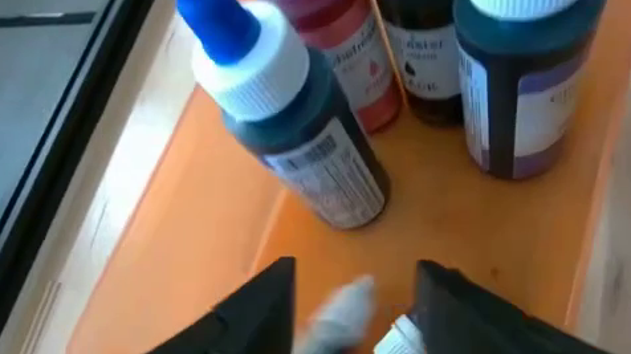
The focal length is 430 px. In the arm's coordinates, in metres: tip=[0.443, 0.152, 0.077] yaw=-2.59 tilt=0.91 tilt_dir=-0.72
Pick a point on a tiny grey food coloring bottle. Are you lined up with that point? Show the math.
Tiny grey food coloring bottle: at (334, 329)
Going straight down, the gripper lands at: (397, 317)
Gap right in the picture ≈ -0.025 m
Gap up in the picture ≈ 0.000 m
Picture right, in the arm's axes = (cos(yaw), sin(yaw)) = (cos(-2.59), sin(-2.59)) = (-0.852, -0.524)
Picture up, in the arm's axes = (-sin(yaw), cos(yaw)) = (0.524, -0.852)
Move = gap right * picture right + gap up * picture up = -0.025 * (-0.852, -0.524) + 0.000 * (0.524, -0.852) = (0.021, 0.013) m
Target = tip + move = (0.443, 0.152) + (0.021, 0.013) = (0.464, 0.165) m
Distance to move = sqrt(0.021^2 + 0.013^2) = 0.025 m
Lined up (within 0.02 m)? 0.025 >= 0.02, so no
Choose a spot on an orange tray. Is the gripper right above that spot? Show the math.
Orange tray: at (183, 175)
Going straight down, the gripper lands at: (397, 317)
Gap right in the picture ≈ -0.109 m
Gap up in the picture ≈ 0.087 m
Picture right, in the arm's axes = (cos(yaw), sin(yaw)) = (cos(-2.59), sin(-2.59)) = (-0.852, -0.524)
Picture up, in the arm's axes = (-sin(yaw), cos(yaw)) = (0.524, -0.852)
Move = gap right * picture right + gap up * picture up = -0.109 * (-0.852, -0.524) + 0.087 * (0.524, -0.852) = (0.138, -0.017) m
Target = tip + move = (0.443, 0.152) + (0.138, -0.017) = (0.581, 0.135) m
Distance to move = sqrt(0.138^2 + (-0.017)^2) = 0.139 m
Lined up (within 0.02 m)? 0.139 >= 0.02, so no
